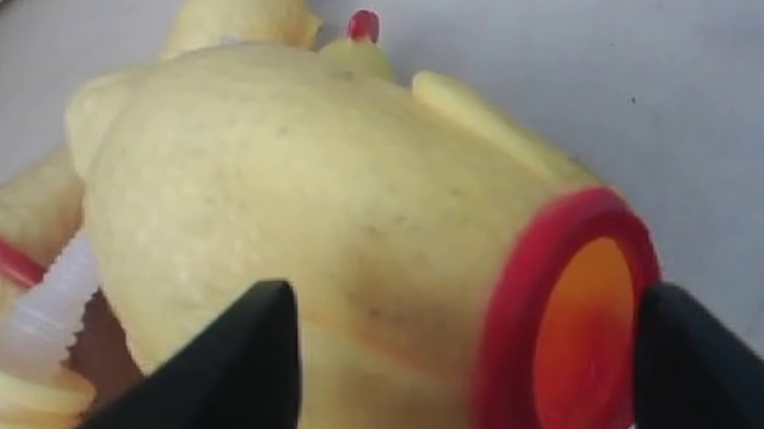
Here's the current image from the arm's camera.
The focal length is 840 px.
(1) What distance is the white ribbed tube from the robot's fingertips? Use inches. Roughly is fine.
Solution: Approx. 5 inches
